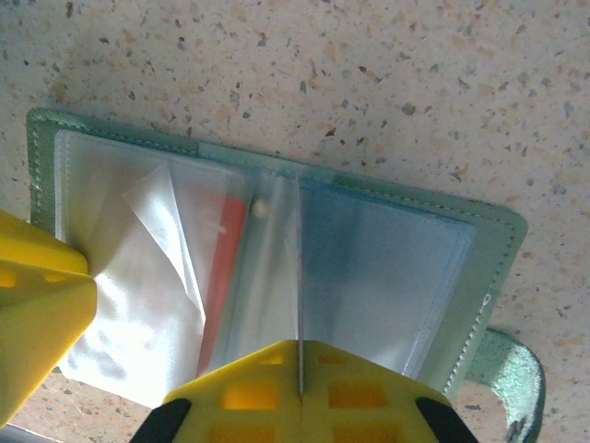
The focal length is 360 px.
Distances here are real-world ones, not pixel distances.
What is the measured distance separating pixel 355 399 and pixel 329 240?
0.052m

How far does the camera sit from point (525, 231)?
0.359ft

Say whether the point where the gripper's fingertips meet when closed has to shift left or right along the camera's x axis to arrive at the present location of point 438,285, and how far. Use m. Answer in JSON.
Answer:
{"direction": "right", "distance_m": 0.042}

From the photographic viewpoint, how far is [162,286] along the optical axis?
12.3cm

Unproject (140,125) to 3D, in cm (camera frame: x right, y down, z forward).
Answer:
(-5.0, -3.2, 11.5)

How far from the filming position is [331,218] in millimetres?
113

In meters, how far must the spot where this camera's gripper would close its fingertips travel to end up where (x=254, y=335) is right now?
0.038

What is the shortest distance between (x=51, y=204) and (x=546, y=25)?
6.42 inches

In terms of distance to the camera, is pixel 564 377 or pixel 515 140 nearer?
pixel 515 140

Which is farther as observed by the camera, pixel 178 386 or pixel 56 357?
pixel 178 386

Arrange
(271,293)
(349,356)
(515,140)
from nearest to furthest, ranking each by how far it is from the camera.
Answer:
(349,356), (515,140), (271,293)

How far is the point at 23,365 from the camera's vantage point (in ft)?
0.282

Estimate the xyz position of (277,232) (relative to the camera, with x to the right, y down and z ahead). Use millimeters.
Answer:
(-6, 2, 116)

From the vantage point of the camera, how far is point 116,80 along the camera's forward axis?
4.39 inches

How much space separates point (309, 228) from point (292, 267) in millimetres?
15

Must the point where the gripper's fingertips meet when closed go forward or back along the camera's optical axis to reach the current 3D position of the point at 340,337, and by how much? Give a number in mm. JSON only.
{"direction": "forward", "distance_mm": 29}

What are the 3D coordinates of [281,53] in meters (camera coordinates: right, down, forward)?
(-0.004, -0.049, 0.103)

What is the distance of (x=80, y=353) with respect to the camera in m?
0.135

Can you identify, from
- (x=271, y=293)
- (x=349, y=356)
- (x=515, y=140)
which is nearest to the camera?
(x=349, y=356)

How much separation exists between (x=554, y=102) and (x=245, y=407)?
11.0 centimetres

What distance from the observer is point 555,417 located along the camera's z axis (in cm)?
13.0

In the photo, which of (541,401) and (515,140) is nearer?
(515,140)

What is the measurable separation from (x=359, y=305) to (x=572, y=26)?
0.312 ft

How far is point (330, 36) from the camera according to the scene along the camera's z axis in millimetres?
99

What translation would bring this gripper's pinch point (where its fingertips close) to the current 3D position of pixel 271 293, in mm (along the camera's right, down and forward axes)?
(-10, -11, 29)

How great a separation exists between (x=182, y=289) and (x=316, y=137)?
0.220 feet

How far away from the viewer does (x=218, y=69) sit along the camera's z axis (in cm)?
10.6
